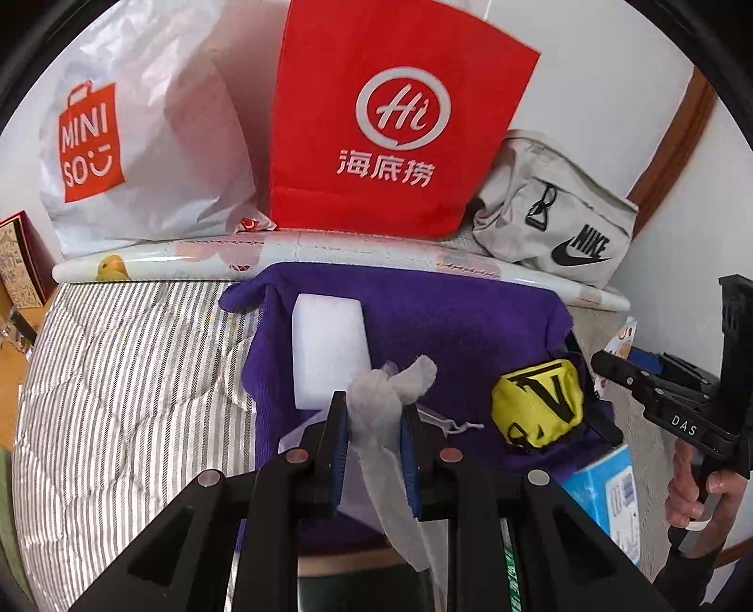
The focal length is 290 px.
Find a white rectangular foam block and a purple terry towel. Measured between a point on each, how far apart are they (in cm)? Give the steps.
White rectangular foam block: pixel (330, 343), depth ~ 19.6 cm
Purple terry towel: pixel (471, 320), depth ~ 28.3 cm
Offset across the image ~ 13.1 cm
Depth offset = 28.3 - 19.6 = 8.7 cm
Straight-line distance = sqrt(offset across the image**2 + depth offset**2) = sqrt(13.1**2 + 8.7**2) = 15.7 cm
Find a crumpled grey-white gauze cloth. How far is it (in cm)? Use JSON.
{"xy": [386, 409], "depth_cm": 11.3}
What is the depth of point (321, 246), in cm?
24.7
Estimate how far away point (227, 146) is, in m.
0.198
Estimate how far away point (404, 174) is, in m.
0.263
